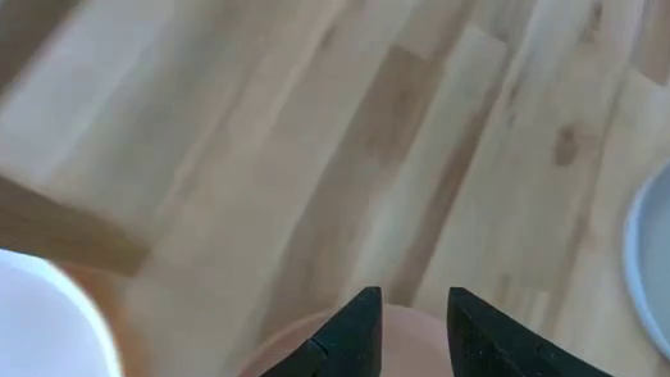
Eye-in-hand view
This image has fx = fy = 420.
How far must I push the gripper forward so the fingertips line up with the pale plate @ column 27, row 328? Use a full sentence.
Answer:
Only counting the approach direction, the pale plate @ column 27, row 328 is forward of the fingertip plane by 9.0cm.
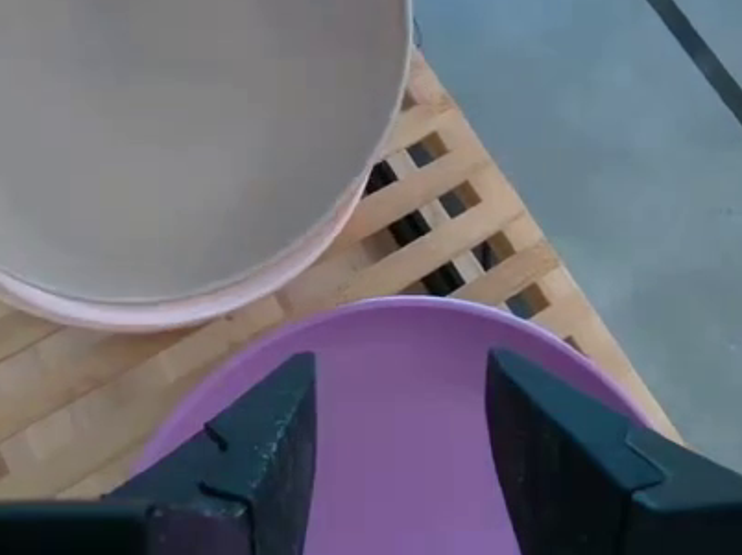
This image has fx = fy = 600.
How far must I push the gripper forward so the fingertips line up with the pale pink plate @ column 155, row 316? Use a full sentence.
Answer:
Only counting the approach direction, the pale pink plate @ column 155, row 316 is forward of the fingertip plane by 9.8cm.
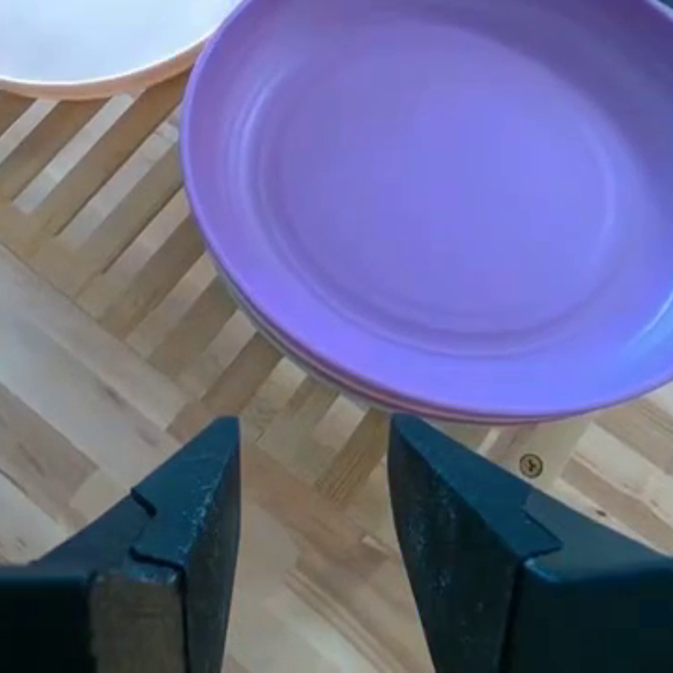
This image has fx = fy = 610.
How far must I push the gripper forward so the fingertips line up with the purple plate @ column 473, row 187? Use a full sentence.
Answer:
Only counting the approach direction, the purple plate @ column 473, row 187 is forward of the fingertip plane by 13.2cm.
